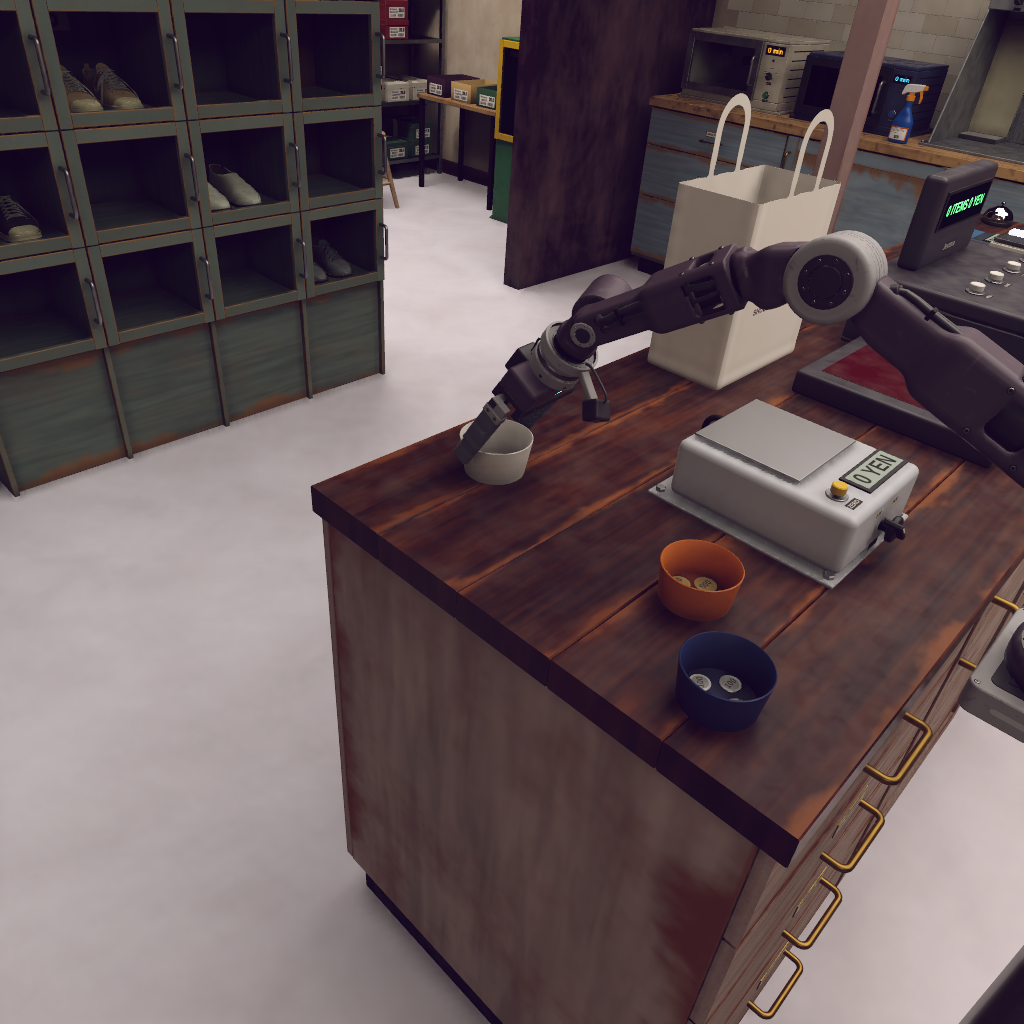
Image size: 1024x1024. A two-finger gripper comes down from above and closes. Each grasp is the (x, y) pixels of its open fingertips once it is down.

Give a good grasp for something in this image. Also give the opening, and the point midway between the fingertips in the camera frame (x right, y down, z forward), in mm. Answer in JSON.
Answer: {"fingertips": [[670, 700], [769, 719]], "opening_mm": 90, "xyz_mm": [190, 181, 744]}

